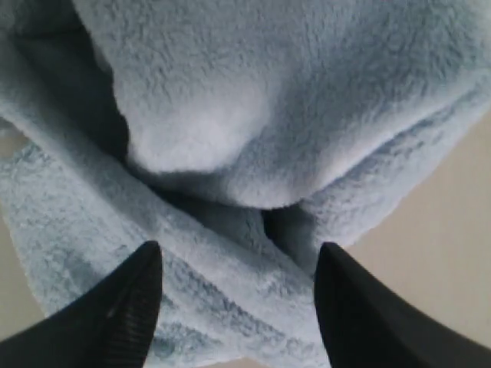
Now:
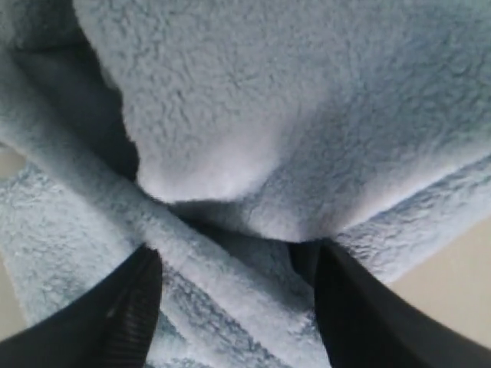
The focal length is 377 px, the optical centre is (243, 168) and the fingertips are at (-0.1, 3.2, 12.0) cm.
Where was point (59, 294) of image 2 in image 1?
[60, 264]
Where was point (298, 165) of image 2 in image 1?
[266, 138]
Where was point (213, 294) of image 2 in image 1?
[191, 262]
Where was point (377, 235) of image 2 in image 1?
[334, 200]
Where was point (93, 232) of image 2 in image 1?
[89, 206]
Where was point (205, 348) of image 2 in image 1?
[187, 309]
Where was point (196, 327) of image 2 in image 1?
[178, 291]
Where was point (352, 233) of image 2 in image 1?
[314, 199]
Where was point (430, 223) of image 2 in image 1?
[376, 187]
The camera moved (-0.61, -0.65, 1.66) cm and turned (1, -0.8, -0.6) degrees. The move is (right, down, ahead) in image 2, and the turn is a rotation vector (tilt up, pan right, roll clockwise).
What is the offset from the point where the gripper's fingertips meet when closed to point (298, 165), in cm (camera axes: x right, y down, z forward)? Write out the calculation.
Same point in image 1: (266, 138)
Lens distortion: small
With the camera's turn undone = (266, 138) rotated by (-1, 0.8, 0.6) degrees = (272, 145)
Parallax in x = 272 - 298 = -26 px
Pixels from centre = 272 - 243 = 29 px
Depth = (focal length × move right - pixels from centre × move ahead) / parallax = (377 × (-0.61) - 29 × 1.66) / (-26) = (-229.97 - 48.14) / (-26) = -278.11 / (-26) = 10.7 cm
Right of the camera = (x - centre x) × depth / focal length = (298 - 243) × 10.7 / 377 = 1.6 cm
Down from the camera = (y - centre y) × depth / focal length = (165 - 168) × 10.7 / 377 = -0.1 cm
From the fingertips = (right, down, depth) - fingertips = (1.6, -0.1, 10.7) - (-0.1, 3.2, 12.0) = (1.7, -3.3, -1.3) cm
Would closing now pinch that exact spot? no
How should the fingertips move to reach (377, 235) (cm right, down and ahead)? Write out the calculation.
Same point in image 1: (334, 200)
Lens distortion: small
With the camera's turn undone = (334, 200) rotated by (-1, 0.8, 0.6) degrees = (339, 208)
Parallax in x = 339 - 377 = -38 px
Pixels from centre = 339 - 243 = 96 px
Depth = (focal length × move right - pixels from centre × move ahead) / parallax = (377 × (-0.61) - 96 × 1.66) / (-38) = (-229.97 - 159.36) / (-38) = -389.33 / (-38) = 10.2 cm
Right of the camera = (x - centre x) × depth / focal length = (377 - 243) × 10.2 / 377 = 3.6 cm
Down from the camera = (y - centre y) × depth / focal length = (235 - 168) × 10.2 / 377 = 1.8 cm
From the fingertips = (right, down, depth) - fingertips = (3.6, 1.8, 10.2) - (-0.1, 3.2, 12.0) = (3.7, -1.4, -1.8) cm
Would closing now pinch that exact spot? no
